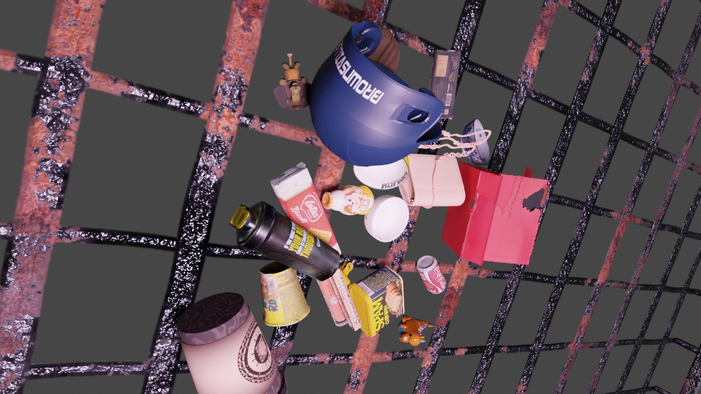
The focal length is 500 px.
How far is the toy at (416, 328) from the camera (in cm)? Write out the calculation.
Endpoints: (402, 316), (432, 327)
True size ≈ 8.0 cm
Size in pixels = sqrt((432 - 402)^2 + (327 - 316)^2) = 32 px
Depth = focal length * true size / size in pixels = 500 * 8.0 / 32 = 125.0 cm
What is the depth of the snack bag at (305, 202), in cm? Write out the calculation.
Endpoints: (302, 161), (341, 253)
True size ≈ 20.4 cm
Size in pixels = sqrt((341 - 302)^2 + (253 - 161)^2) = 100 px
Depth = focal length * true size / size in pixels = 500 * 20.4 / 100 = 102.0 cm
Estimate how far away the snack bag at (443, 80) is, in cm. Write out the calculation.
Endpoints: (451, 50), (443, 118)
True size ≈ 15.5 cm
Size in pixels = sqrt((451 - 443)^2 + (118 - 50)^2) = 68 px
Depth = focal length * true size / size in pixels = 500 * 15.5 / 68 = 114.0 cm
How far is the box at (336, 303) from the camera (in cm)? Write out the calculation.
Endpoints: (335, 270), (358, 330)
True size ≈ 14.1 cm
Size in pixels = sqrt((358 - 335)^2 + (330 - 270)^2) = 64 px
Depth = focal length * true size / size in pixels = 500 * 14.1 / 64 = 110.2 cm
